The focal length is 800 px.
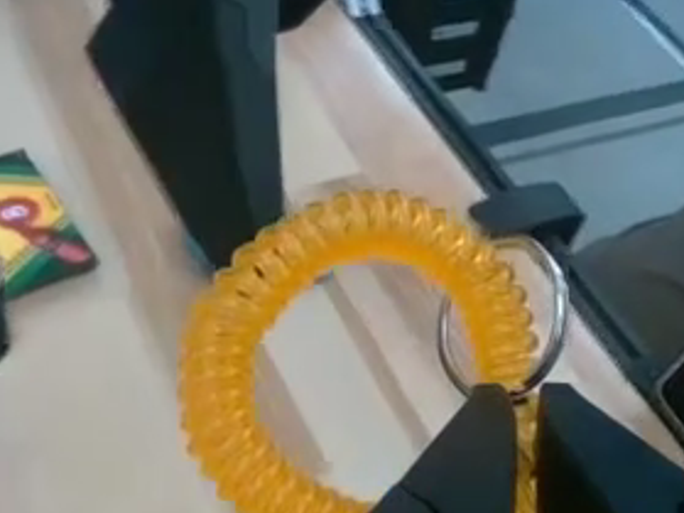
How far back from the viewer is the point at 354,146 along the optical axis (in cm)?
42.3

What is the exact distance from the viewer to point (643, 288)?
2.356ft

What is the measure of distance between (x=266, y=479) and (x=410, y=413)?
0.714 ft

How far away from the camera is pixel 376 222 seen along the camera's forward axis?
11.6cm

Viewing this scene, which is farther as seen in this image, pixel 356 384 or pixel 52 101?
pixel 52 101

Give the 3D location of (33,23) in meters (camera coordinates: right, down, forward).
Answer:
(-0.161, -0.123, 0.450)

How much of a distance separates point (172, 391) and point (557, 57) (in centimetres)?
186.5

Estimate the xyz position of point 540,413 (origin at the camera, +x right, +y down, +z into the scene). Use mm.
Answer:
(24, 19, 93)

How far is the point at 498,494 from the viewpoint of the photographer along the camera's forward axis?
2.78 inches

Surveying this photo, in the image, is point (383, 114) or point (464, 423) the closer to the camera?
point (464, 423)

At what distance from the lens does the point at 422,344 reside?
0.348 meters

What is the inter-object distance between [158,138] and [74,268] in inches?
7.92

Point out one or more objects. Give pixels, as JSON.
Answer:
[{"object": "orange coil ring", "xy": [366, 364]}]

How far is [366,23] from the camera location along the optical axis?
1.621 feet

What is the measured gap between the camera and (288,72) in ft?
1.488

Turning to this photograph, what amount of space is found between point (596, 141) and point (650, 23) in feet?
2.014

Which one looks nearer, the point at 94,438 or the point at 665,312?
the point at 94,438

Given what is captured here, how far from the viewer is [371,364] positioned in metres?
0.338
